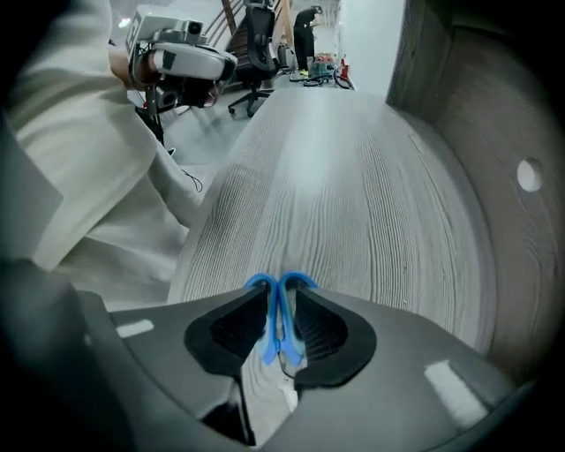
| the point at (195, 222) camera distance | 14.9 centimeters |
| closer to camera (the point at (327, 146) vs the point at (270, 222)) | the point at (270, 222) |
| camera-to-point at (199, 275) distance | 12.1 centimeters |
